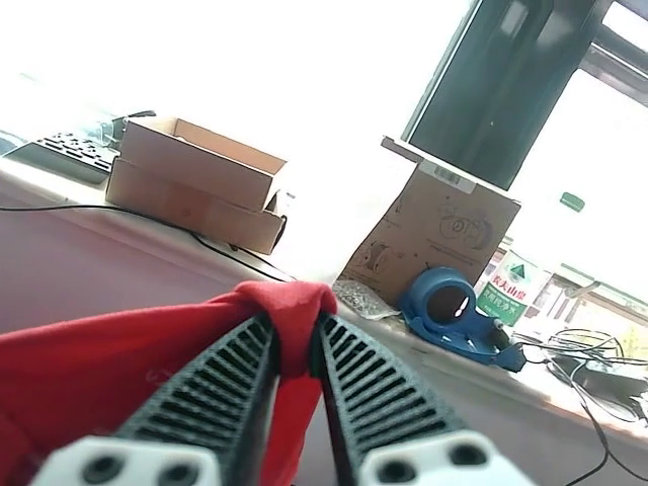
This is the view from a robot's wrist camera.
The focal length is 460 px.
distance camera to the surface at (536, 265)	674 millimetres
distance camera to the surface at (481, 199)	594 millimetres
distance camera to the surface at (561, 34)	730 millimetres
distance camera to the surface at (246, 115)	889 millimetres
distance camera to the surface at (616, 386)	696 millimetres
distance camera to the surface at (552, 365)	707 millimetres
